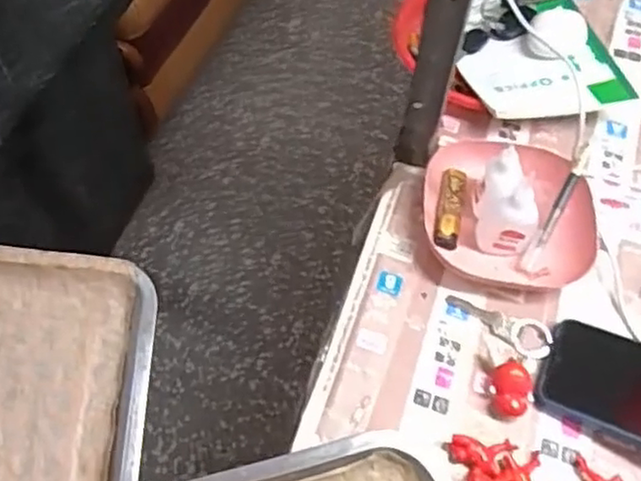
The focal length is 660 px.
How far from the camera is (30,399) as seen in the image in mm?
465

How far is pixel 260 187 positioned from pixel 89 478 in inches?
39.63

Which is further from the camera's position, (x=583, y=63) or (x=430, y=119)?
(x=583, y=63)

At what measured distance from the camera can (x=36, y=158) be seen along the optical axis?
40.82 inches

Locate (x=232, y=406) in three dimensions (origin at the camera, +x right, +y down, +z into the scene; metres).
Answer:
(-0.159, 0.290, 1.192)

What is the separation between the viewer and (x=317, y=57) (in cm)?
165.6

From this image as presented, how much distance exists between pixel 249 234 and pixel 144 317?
87.9 cm

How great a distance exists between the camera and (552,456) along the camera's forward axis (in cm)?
52.1

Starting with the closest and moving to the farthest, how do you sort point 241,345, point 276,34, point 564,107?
point 564,107
point 241,345
point 276,34

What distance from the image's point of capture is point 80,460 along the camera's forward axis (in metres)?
0.460

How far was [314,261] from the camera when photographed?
1345 mm

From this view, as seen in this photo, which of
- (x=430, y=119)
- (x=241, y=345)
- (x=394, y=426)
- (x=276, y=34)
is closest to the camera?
(x=394, y=426)

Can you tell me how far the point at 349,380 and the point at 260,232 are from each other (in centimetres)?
85.9

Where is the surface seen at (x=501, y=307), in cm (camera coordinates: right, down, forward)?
(14.7, 5.3, 57.8)

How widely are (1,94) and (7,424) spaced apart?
1.954 feet

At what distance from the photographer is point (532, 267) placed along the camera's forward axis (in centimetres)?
58.8

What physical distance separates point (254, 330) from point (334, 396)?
0.752 meters

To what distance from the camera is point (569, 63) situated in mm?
657

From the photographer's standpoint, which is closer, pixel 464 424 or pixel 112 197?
pixel 464 424

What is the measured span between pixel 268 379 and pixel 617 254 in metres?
0.746

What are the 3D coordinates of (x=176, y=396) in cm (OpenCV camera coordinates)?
(-26.4, 27.8, 120.0)

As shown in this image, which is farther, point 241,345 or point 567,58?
point 241,345

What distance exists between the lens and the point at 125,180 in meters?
1.342
